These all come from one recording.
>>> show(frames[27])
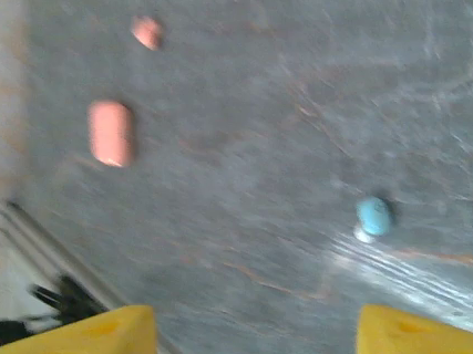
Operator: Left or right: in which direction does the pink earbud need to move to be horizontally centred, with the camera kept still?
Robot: Right.
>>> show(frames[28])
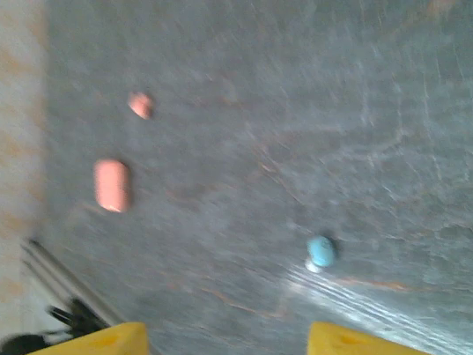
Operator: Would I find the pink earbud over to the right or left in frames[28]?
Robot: Left.
